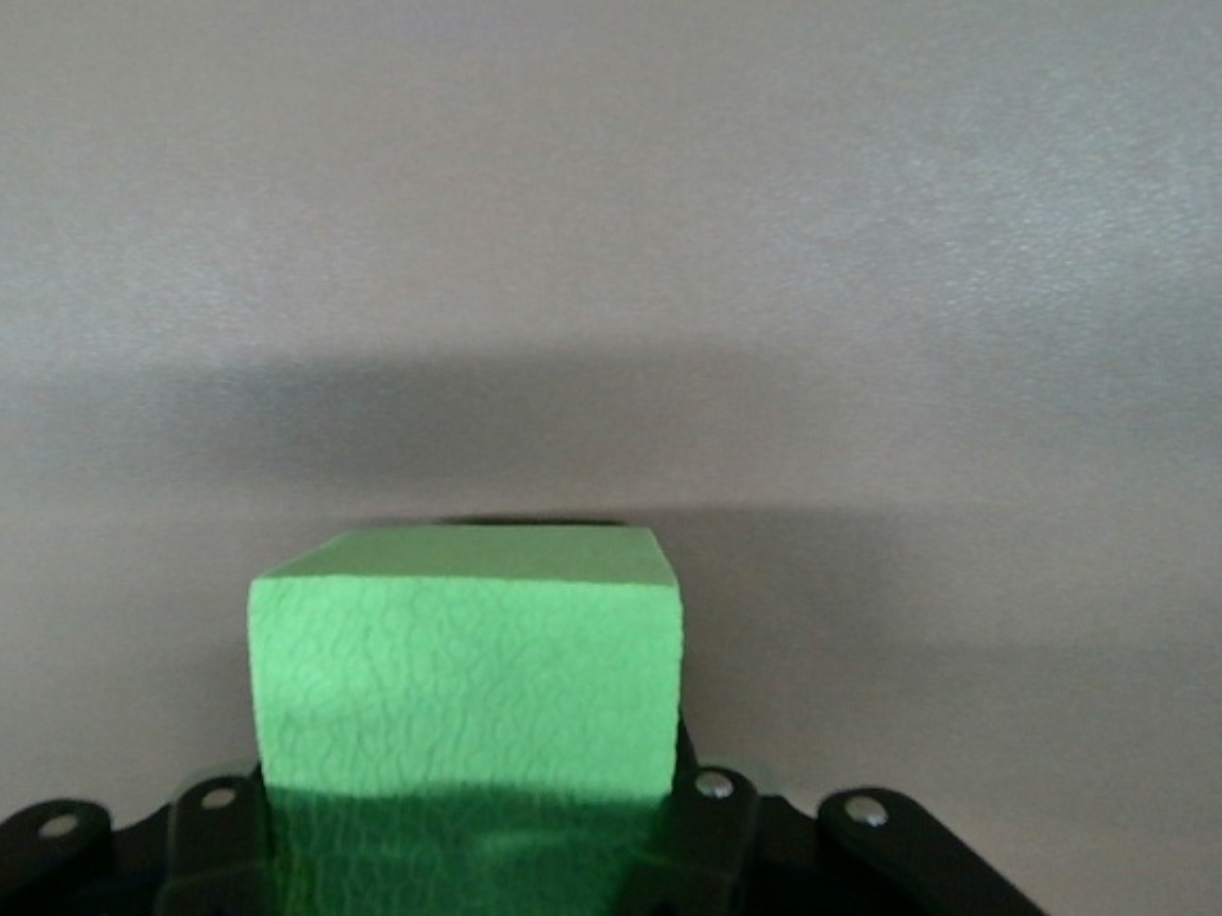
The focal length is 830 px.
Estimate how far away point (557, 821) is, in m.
0.108
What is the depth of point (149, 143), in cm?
19.1
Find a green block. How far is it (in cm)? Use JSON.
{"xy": [468, 683], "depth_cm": 10.7}
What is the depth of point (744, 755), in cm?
17.8
